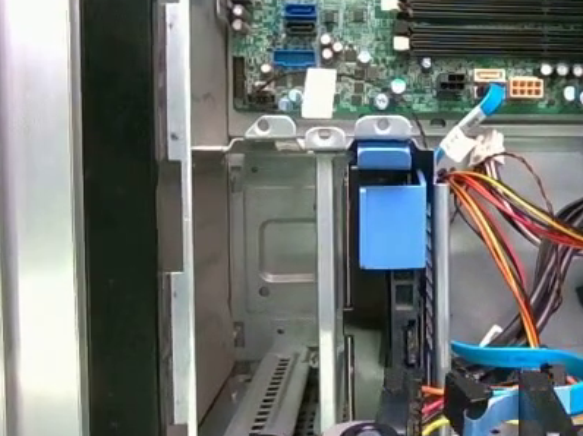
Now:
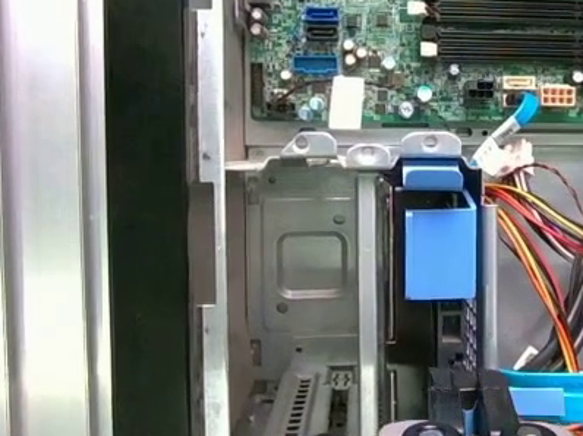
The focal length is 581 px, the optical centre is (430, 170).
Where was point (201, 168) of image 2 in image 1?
[169, 148]
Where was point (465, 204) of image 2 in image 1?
[416, 181]
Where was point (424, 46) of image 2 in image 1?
[397, 40]
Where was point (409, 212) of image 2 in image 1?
[363, 189]
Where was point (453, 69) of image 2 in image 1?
[425, 62]
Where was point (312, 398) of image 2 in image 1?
[289, 376]
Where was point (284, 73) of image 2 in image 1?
[265, 67]
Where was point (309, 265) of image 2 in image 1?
[289, 250]
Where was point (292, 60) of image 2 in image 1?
[272, 54]
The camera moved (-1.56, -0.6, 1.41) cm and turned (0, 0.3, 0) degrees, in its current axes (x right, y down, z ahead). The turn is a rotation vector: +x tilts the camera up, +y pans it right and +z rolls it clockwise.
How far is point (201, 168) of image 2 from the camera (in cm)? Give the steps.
Same point in image 1: (169, 148)
Lens distortion: small
With the camera's turn undone = (169, 148) rotated by (0, -0.3, 0) degrees = (165, 148)
Shift in x = 165 - 201 = -36 px
Pixels from centre = 165 - 430 = -265 px
Depth = (focal length × move right - pixels from centre × move ahead) / shift = (581 × (-1.56) - (-265) × 1.41) / (-36) = (-906.36 - (-373.65)) / (-36) = -532.71 / (-36) = 14.8 cm
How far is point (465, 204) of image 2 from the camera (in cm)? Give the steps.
Same point in image 1: (416, 181)
Lens distortion: small
With the camera's turn undone = (416, 181) rotated by (0, -0.3, 0) degrees = (413, 181)
Shift in x = 413 - 465 = -52 px
Pixels from centre = 413 - 430 = -17 px
Depth = (focal length × move right - pixels from centre × move ahead) / shift = (581 × (-1.56) - (-17) × 1.41) / (-52) = (-906.36 - (-23.97)) / (-52) = -882.39 / (-52) = 17.0 cm
